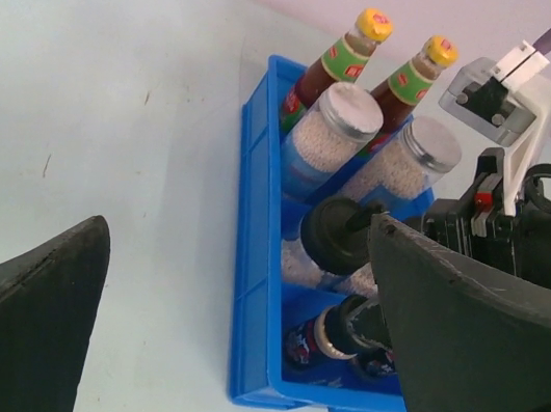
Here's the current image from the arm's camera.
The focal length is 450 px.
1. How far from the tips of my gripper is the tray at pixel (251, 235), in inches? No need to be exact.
approximately 11in
